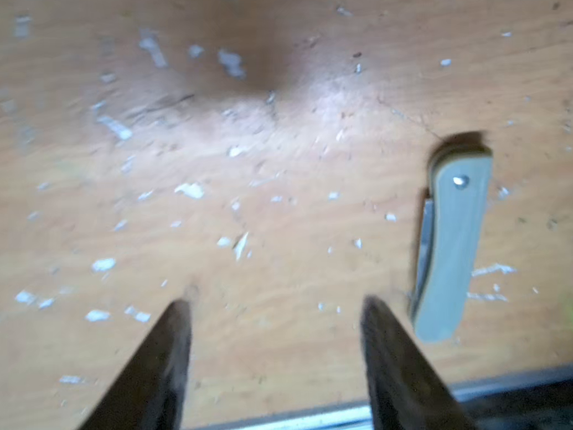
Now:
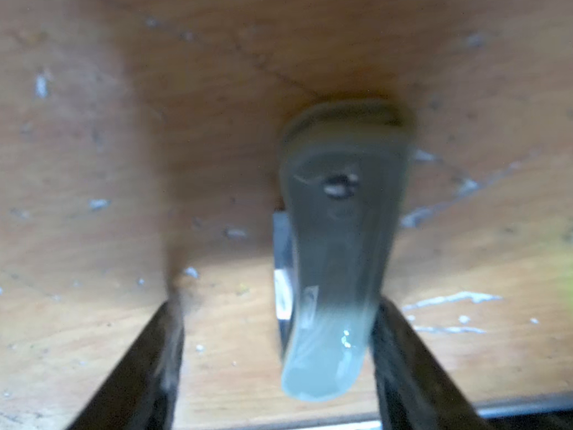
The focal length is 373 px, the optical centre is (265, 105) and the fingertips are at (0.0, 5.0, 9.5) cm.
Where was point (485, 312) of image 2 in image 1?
[508, 282]
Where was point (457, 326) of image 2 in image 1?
[492, 294]
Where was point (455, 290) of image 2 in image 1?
[493, 262]
